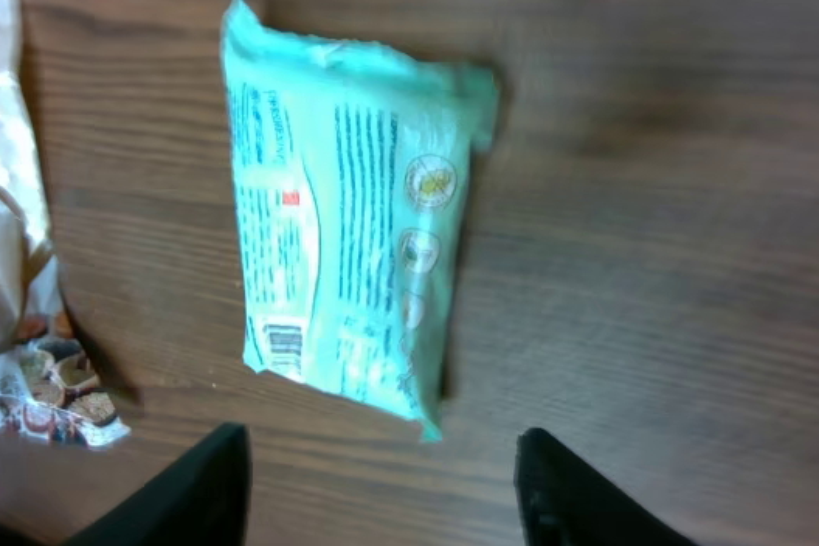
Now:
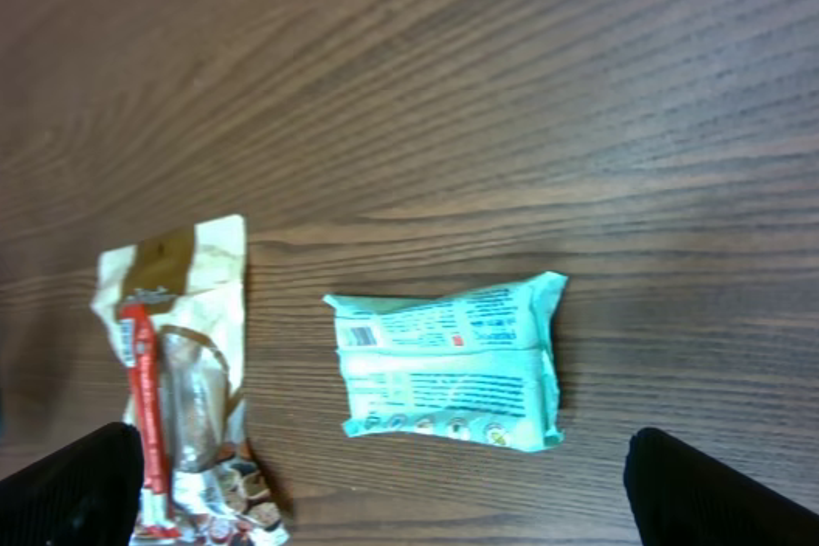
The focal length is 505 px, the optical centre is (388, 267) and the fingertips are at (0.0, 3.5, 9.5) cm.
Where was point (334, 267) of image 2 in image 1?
[172, 71]
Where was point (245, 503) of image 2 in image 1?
[64, 395]
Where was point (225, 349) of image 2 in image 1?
[8, 185]
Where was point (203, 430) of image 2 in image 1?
out of view
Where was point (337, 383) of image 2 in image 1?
[187, 255]
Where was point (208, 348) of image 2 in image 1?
out of view
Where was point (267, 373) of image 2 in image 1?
[85, 225]
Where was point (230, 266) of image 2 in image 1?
out of view
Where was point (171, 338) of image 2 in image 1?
out of view
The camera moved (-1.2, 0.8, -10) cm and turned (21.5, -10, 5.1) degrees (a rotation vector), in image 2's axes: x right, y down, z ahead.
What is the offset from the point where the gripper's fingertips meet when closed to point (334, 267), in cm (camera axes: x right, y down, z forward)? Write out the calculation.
Match in image 1: (172, 71)
Lens distortion: small
Corrected for the turn = (172, 71) rotated by (-21.5, 10, -5.1) degrees = (274, 288)
Disparity in x = 274 - 334 = -60 px
Pixels from centre = 274 - 388 = -114 px
Depth = (focal length * move right - pixels from centre * move ahead) / disparity = (505 * (-1.2) - (-114) * (-10)) / (-60) = (-606 - 1140) / (-60) = -1746 / (-60) = 29.1 cm
Right of the camera = (x - centre x) * depth / focal length = (334 - 388) * 29.1 / 505 = -3.1 cm
Down from the camera = (y - centre y) * depth / focal length = (267 - 267) * 29.1 / 505 = 0.0 cm
From the fingertips = (right, down, depth) - fingertips = (-3.1, 0.0, 29.1) - (0.0, 3.5, 9.5) = (-3.1, -3.5, 19.6) cm
Between the fingers? no
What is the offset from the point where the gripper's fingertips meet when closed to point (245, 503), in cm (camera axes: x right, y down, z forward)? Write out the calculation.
Match in image 1: (64, 395)
Lens distortion: small
Corrected for the turn = (64, 395) rotated by (-21.5, 10, -5.1) degrees = (152, 634)
Disparity in y = 634 - 503 = 131 px
Pixels from centre = 634 - 267 = 367 px
Depth = (focal length * move down - pixels from centre * move ahead) / disparity = (505 * 0.8 - 367 * (-10)) / 131 = (404 - (-3670)) / 131 = 4074 / 131 = 31.1 cm
Right of the camera ≈ -8.8 cm
Down from the camera ≈ 14.7 cm
From the fingertips = (right, down, depth) - fingertips = (-8.8, 14.7, 31.1) - (0.0, 3.5, 9.5) = (-8.8, 11.2, 21.6) cm
Between the fingers? no
